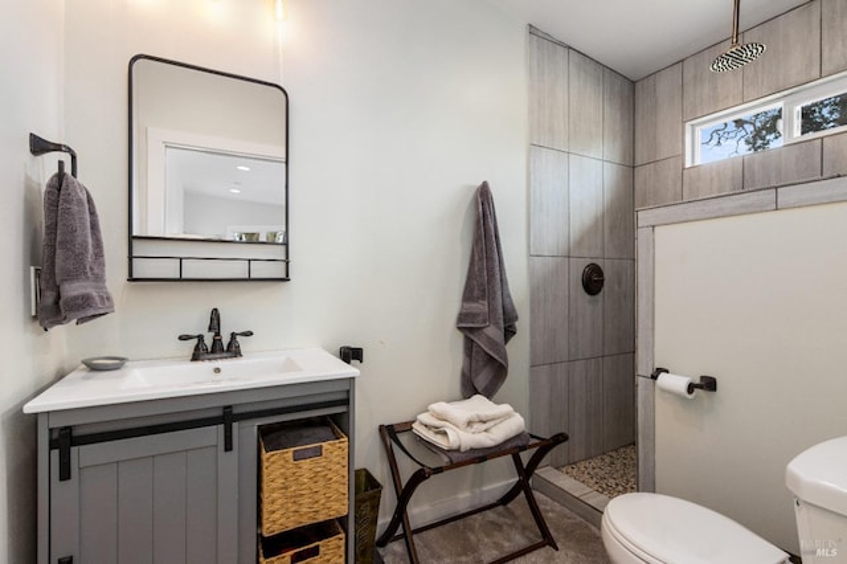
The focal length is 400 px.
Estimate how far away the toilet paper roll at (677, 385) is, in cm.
169.3
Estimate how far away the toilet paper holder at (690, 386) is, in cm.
165.8
